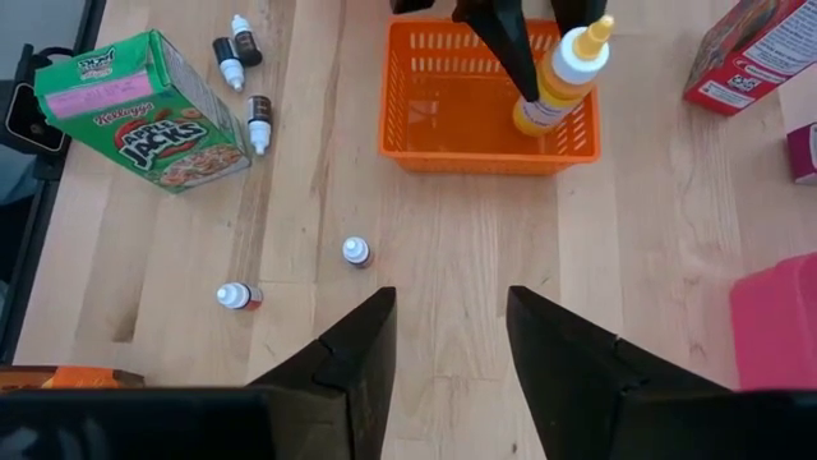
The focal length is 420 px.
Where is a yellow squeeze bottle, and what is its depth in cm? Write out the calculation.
Pixel: (571, 64)
Endpoints: (544, 58), (589, 90)
Span in the image = √((589 − 544)² + (90 − 58)²) = 55 px
Real span ≈ 3.3 cm
Distance from the camera = focal length × real span ÷ span in the image = 420 × 3.3 ÷ 55 = 25.2 cm
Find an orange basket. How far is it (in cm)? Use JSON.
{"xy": [449, 96], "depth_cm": 35.5}
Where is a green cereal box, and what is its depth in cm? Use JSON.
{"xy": [125, 96], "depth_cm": 23.2}
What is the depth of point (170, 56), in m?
0.245
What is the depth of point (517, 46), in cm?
24.9
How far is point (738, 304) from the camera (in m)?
0.298
